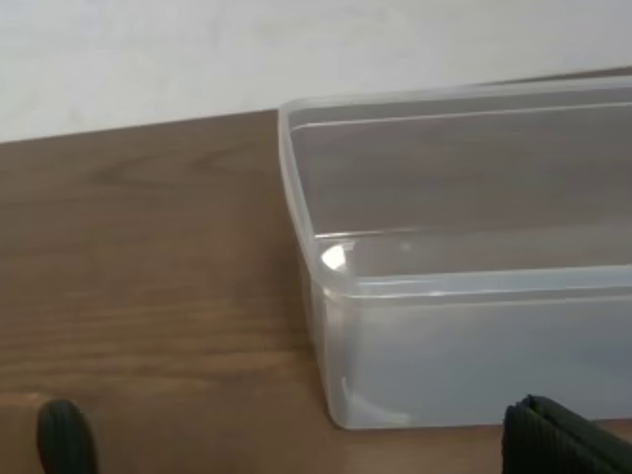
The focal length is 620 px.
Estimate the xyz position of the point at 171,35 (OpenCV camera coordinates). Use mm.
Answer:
(-133, -187, 549)

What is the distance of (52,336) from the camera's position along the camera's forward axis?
34.8 cm

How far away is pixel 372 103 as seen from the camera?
38.6 centimetres

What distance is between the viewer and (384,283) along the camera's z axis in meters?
0.240

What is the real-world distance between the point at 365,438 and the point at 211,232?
0.644 ft

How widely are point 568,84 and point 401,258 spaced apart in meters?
0.146

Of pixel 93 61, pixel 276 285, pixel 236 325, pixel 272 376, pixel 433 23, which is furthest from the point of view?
pixel 433 23

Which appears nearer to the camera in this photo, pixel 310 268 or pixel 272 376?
pixel 310 268

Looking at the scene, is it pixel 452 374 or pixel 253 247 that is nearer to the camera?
pixel 452 374

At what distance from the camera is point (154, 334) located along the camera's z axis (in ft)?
1.159

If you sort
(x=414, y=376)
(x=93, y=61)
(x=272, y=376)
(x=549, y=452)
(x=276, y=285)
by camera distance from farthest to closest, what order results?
(x=93, y=61)
(x=276, y=285)
(x=272, y=376)
(x=414, y=376)
(x=549, y=452)

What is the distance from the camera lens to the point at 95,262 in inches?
16.04

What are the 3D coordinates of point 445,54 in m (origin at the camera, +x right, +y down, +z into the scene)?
(0.123, -0.180, 0.628)

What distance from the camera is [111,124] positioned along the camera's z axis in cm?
58.1

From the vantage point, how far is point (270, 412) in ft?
1.020

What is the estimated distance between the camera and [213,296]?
1.256ft

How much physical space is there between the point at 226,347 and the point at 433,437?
0.116 m

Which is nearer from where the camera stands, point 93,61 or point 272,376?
point 272,376

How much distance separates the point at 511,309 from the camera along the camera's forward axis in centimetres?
24.9

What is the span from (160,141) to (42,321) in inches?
10.01

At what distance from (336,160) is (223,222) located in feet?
0.340

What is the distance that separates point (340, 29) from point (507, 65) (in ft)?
0.591

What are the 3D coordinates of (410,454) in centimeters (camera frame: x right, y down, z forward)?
(4.1, 9.8, 29.6)
